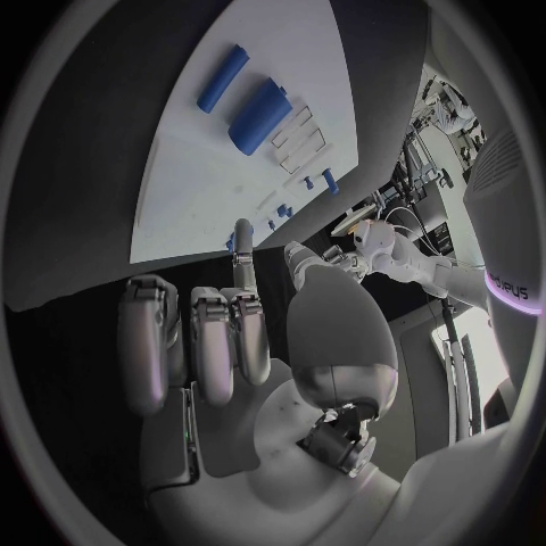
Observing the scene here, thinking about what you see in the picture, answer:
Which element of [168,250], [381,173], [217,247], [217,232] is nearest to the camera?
[168,250]

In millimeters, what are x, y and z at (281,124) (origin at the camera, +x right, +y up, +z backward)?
(13, 137, -144)

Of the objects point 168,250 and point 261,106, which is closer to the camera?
point 261,106

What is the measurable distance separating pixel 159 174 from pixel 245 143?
97 mm

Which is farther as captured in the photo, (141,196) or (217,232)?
(217,232)

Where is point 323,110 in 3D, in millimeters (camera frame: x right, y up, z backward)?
(71, 172, -151)

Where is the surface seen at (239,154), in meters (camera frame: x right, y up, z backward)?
(-0.038, 0.119, -0.166)

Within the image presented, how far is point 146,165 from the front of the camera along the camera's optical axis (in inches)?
4.35

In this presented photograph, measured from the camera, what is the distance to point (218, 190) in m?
0.204

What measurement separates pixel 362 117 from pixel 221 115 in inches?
9.12

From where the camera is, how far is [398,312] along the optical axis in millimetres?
2011

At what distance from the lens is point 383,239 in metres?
0.348

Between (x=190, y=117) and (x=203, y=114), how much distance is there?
1.2 centimetres

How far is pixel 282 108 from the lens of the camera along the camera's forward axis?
0.338 ft

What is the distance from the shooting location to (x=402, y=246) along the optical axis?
0.342 m

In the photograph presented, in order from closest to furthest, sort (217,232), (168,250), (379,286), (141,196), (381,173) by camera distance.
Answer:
(141,196) → (168,250) → (217,232) → (381,173) → (379,286)

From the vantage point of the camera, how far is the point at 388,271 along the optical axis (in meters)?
0.361

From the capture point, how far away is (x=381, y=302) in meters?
2.209

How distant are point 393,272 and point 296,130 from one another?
40.6 centimetres

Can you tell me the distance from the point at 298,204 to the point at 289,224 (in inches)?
4.92

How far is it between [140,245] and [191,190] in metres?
0.119

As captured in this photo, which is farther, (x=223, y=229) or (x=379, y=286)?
(x=379, y=286)

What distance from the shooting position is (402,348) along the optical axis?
159.2 cm
